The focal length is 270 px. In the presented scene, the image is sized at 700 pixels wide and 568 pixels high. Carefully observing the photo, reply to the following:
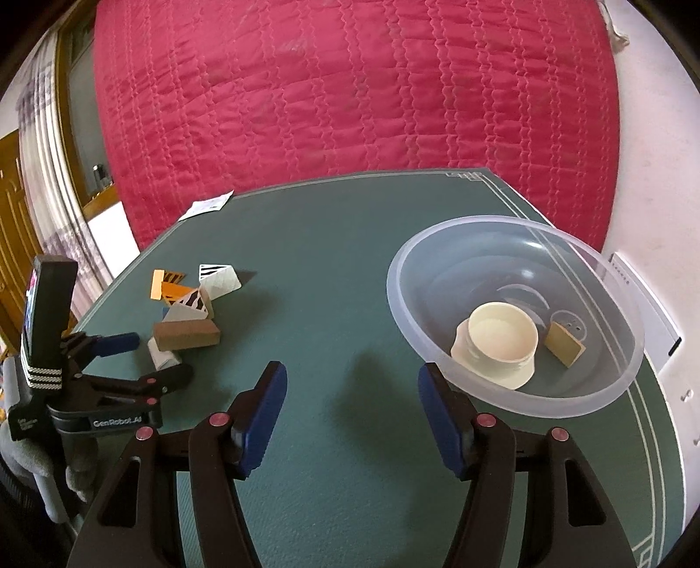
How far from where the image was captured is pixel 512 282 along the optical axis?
0.222 metres

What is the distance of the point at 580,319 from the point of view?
6.73 inches

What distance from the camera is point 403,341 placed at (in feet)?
0.643

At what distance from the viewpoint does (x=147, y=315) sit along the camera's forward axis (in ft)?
0.908

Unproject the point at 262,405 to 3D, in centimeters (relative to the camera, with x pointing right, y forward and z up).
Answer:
(-3.0, 8.3, -3.8)

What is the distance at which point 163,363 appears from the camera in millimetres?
172

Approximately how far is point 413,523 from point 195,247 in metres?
0.482

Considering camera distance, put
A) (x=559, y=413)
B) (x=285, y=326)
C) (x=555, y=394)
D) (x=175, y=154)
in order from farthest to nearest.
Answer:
1. (x=175, y=154)
2. (x=285, y=326)
3. (x=555, y=394)
4. (x=559, y=413)

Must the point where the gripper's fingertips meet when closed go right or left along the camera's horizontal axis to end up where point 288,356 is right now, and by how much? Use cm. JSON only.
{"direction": "left", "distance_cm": 4.9}

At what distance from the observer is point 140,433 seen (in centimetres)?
5.7

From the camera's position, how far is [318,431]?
15.0 centimetres

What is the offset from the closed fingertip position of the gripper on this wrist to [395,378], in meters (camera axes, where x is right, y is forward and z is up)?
(0.028, 0.043, -0.018)

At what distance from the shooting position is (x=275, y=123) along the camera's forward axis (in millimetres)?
548

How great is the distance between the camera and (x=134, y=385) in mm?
132

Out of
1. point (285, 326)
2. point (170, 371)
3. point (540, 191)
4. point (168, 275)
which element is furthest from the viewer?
point (540, 191)

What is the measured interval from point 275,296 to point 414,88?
55.6 centimetres

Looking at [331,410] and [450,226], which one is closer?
[331,410]

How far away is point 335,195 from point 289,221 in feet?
0.387

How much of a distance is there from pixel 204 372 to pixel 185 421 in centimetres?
4.8

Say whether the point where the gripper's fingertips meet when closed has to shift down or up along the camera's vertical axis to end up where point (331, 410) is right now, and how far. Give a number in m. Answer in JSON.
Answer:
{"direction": "down", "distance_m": 0.036}

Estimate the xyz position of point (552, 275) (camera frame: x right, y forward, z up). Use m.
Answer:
(0.207, 0.220, 0.021)

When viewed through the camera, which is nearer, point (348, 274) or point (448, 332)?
point (448, 332)

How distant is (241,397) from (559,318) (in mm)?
234

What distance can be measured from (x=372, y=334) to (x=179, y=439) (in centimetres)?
16.0

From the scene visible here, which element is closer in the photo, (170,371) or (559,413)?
(559,413)

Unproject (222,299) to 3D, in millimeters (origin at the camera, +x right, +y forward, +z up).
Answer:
(-143, 276, -4)

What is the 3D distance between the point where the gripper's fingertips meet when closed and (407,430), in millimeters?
55
